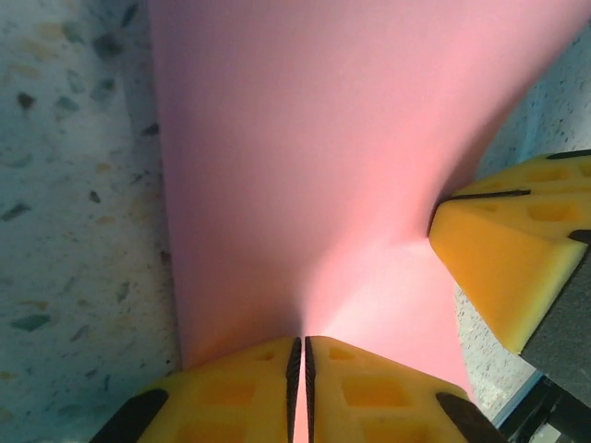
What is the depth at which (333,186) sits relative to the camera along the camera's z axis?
7.8cm

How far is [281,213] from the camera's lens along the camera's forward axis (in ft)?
0.237

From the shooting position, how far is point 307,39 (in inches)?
2.37

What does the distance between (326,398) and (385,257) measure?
0.049 metres

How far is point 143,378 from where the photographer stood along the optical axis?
0.069m

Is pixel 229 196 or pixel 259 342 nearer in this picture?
pixel 229 196

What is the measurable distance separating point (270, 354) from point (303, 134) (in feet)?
0.153

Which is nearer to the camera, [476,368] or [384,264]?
[384,264]

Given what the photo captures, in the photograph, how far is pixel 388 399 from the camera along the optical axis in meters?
0.067

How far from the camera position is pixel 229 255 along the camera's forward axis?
0.225ft

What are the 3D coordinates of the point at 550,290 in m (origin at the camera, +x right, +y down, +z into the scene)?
(0.056, 0.015, 0.078)

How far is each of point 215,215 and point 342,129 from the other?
0.101ft

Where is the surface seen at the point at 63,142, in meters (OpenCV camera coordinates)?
(-0.030, -0.010, 0.046)

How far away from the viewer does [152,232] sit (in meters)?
0.058

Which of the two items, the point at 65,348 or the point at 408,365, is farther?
the point at 408,365

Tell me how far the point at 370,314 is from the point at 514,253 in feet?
0.142

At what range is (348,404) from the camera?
0.203 ft

